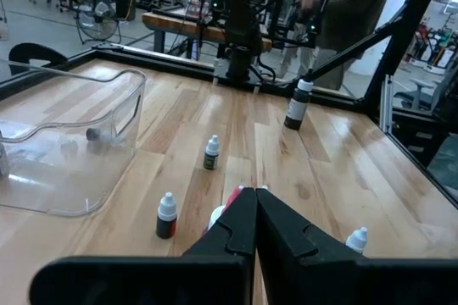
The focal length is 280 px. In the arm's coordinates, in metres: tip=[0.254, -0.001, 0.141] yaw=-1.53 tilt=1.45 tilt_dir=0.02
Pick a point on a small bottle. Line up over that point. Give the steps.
Small bottle: at (166, 221)
Going straight down, the gripper lands: below the picture
Gap right in the picture: about -0.053 m
Gap up in the picture: about 0.109 m
Picture right, in the arm's axes = (cos(yaw), sin(yaw)) = (cos(-1.53), sin(-1.53)) = (0.041, -0.999)
Picture up, in the arm's axes = (-sin(yaw), cos(yaw)) = (0.999, 0.041)
Move = gap right * picture right + gap up * picture up = -0.053 * (0.041, -0.999) + 0.109 * (0.999, 0.041) = (0.107, 0.057) m
New position = tip + move = (0.254, -0.001) + (0.107, 0.057) = (0.361, 0.056) m
Distance to move = sqrt(0.107^2 + 0.057^2) = 0.121 m
Already lined up (within 0.02 m)? 0.121 >= 0.02, so no
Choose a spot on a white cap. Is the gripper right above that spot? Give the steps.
White cap: at (168, 204)
Going straight down, the gripper lands: below the picture
Gap right in the picture: about -0.052 m
Gap up in the picture: about 0.112 m
Picture right, in the arm's axes = (cos(yaw), sin(yaw)) = (cos(-1.53), sin(-1.53)) = (0.041, -0.999)
Picture up, in the arm's axes = (-sin(yaw), cos(yaw)) = (0.999, 0.041)
Move = gap right * picture right + gap up * picture up = -0.052 * (0.041, -0.999) + 0.112 * (0.999, 0.041) = (0.110, 0.057) m
New position = tip + move = (0.254, -0.001) + (0.110, 0.057) = (0.364, 0.056) m
Distance to move = sqrt(0.110^2 + 0.057^2) = 0.124 m
Lined up (within 0.02 m)? 0.124 >= 0.02, so no
